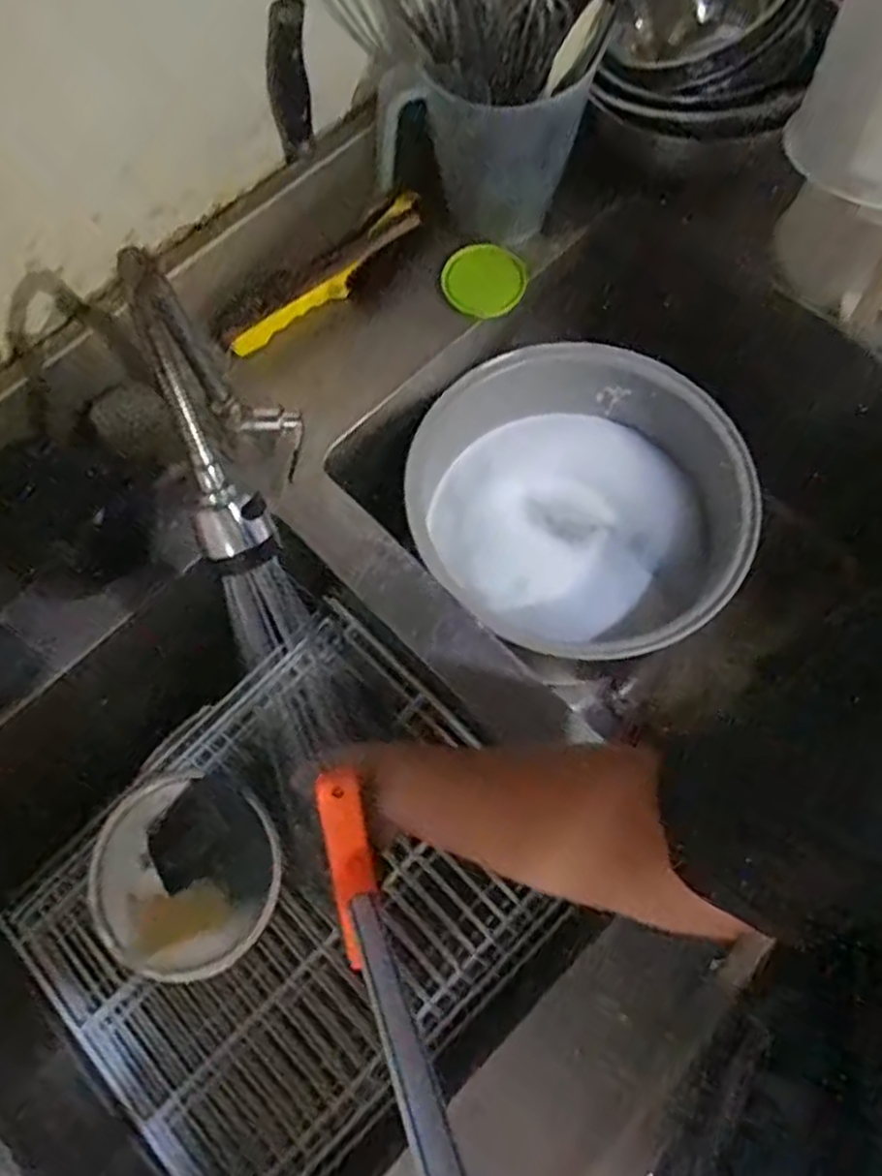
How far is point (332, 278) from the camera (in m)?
0.727
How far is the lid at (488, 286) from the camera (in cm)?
78.0
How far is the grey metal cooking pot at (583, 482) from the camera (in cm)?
81.9
